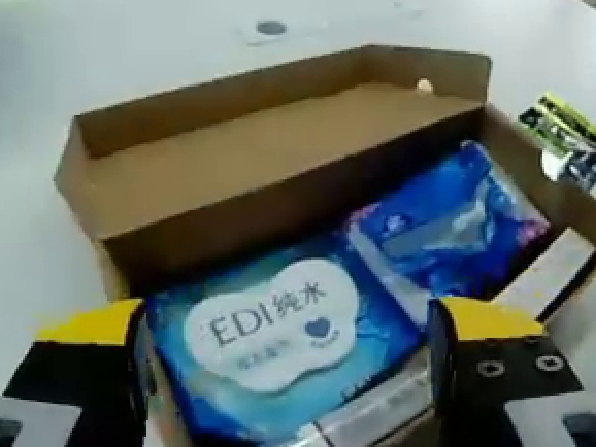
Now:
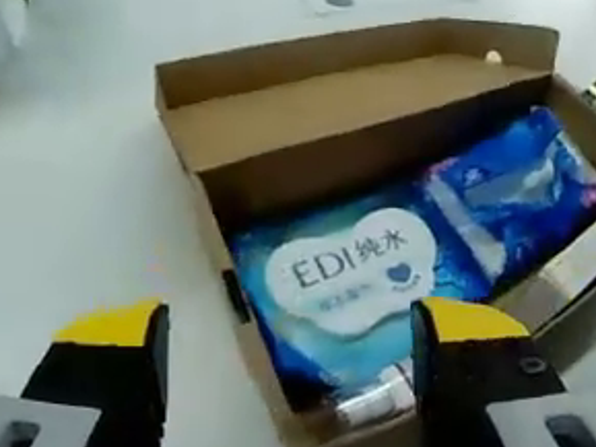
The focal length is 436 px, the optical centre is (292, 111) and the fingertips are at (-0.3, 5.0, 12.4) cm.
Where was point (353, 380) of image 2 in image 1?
[275, 435]
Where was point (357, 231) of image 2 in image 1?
[276, 285]
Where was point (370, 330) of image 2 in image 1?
[290, 386]
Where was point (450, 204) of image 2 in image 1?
[371, 255]
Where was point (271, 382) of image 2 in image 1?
[182, 443]
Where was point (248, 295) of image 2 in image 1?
[161, 357]
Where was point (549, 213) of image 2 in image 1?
[482, 256]
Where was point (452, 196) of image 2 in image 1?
[373, 247]
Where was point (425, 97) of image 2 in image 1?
[345, 140]
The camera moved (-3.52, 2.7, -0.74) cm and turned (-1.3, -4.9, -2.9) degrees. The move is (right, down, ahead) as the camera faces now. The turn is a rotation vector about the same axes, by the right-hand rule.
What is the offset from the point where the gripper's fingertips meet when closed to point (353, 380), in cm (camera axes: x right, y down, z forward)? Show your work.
In image 1: (275, 435)
Lens distortion: too large to triangulate
Depth by eye ~ 20.1 cm
Right of the camera ~ 3.3 cm
Down from the camera ~ 14.5 cm
From the fingertips = (right, down, depth) - fingertips = (3.3, 14.5, 20.1) - (-0.3, 5.0, 12.4) = (3.6, 9.5, 7.7) cm
Between the fingers? no
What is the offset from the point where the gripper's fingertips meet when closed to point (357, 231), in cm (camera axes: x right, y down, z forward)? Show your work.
In image 1: (276, 285)
Lens distortion: too large to triangulate
Depth by eye ~ 27.0 cm
Right of the camera ~ 4.2 cm
Down from the camera ~ 7.7 cm
From the fingertips = (right, down, depth) - fingertips = (4.2, 7.7, 27.0) - (-0.3, 5.0, 12.4) = (4.5, 2.7, 14.6) cm
Between the fingers? no
